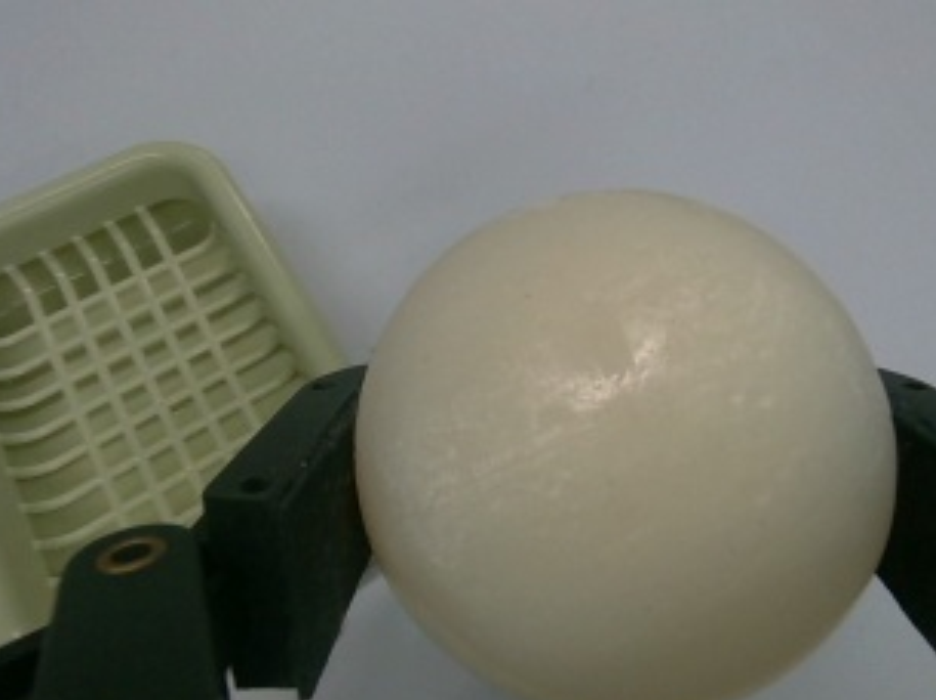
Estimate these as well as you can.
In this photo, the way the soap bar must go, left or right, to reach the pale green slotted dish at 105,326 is left.
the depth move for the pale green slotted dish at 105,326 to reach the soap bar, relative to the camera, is closer
